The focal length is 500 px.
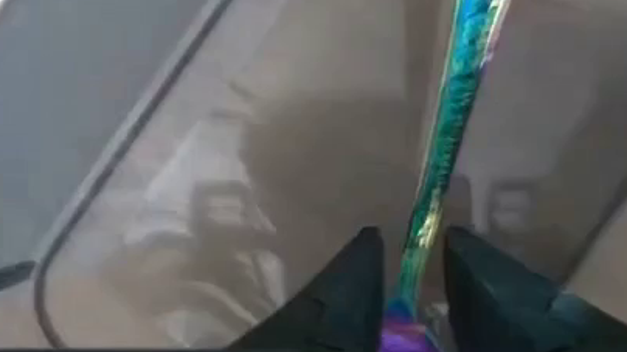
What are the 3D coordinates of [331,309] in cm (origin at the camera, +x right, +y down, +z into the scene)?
(0.3, 1.8, 6.9)

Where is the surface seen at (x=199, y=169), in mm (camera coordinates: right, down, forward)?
(-38, -2, 178)

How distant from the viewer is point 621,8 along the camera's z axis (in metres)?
0.14

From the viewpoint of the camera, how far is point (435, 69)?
0.15m

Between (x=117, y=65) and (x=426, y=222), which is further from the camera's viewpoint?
(x=117, y=65)

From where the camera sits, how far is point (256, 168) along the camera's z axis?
0.557 feet

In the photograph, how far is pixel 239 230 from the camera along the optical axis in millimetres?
170

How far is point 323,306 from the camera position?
7.0 centimetres

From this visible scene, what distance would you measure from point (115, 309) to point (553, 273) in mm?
144

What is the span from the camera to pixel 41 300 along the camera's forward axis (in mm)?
194

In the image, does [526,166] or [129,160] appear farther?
[129,160]

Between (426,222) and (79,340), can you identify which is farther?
(79,340)

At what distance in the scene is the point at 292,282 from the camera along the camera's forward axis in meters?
0.16

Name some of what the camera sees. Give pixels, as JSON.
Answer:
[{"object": "teal-handled spoon", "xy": [477, 16]}]

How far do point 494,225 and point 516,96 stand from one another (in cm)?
3.9

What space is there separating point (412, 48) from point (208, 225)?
3.49 inches

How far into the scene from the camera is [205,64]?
0.18m

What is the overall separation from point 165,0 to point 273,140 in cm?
7.0
